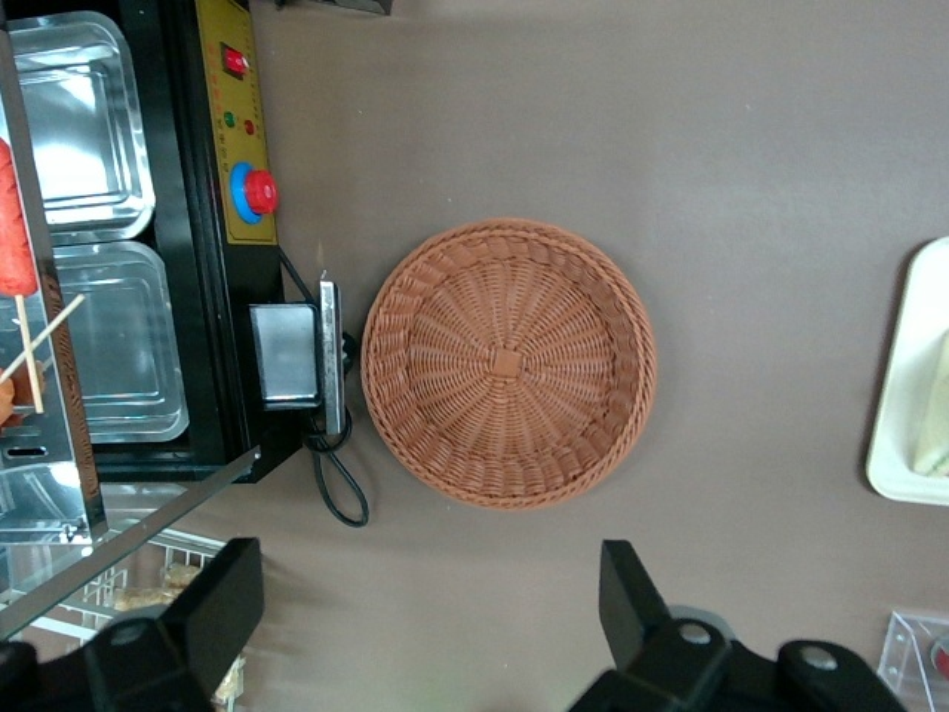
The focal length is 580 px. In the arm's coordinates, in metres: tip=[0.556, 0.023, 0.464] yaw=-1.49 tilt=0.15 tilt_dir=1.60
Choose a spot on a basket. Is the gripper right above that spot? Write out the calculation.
Basket: pixel (507, 364)
Spot straight below the gripper: (526, 346)
Offset right in the image: about -0.019 m
Offset up in the image: about -0.019 m
Image right, in the arm's axes = (cos(yaw), sin(yaw)) = (cos(-1.49), sin(-1.49)) = (0.081, -0.997)
Image up, in the arm's axes = (-sin(yaw), cos(yaw)) = (0.997, 0.081)
Move = offset right * image right + offset up * image up = -0.019 * (0.081, -0.997) + (-0.019) * (0.997, 0.081) = (-0.020, 0.017) m
Target = tip + move = (0.556, 0.023) + (-0.020, 0.017) = (0.536, 0.040) m
Distance to move = sqrt((-0.020)^2 + 0.017^2) = 0.026 m
Lined up (within 0.02 m)? 0.026 >= 0.02, so no
